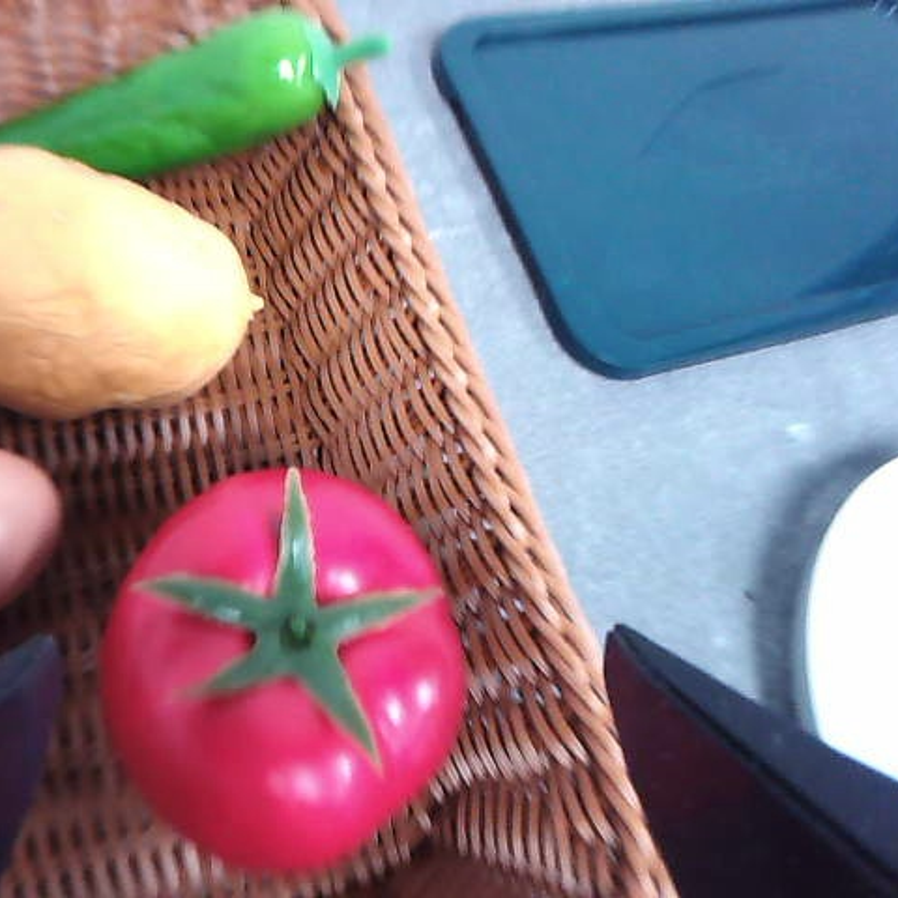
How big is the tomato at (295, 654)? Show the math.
Actual size ~ 7.6 cm
Endpoints: (149, 801), (415, 535)
Apparent size = sqrt((415 - 149)**2 + (801 - 535)**2) = 376 px
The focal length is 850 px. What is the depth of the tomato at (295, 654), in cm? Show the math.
Depth = focal length * actual size / apparent size = 850 * 7.6 / 376 = 17.2 cm
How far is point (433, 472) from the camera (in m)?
0.218
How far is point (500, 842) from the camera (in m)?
0.201
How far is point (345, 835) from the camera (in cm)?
16.1
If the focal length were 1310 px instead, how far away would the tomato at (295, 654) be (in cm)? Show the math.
Depth = focal length * actual size / apparent size = 1310 * 7.6 / 376 = 26.5 cm
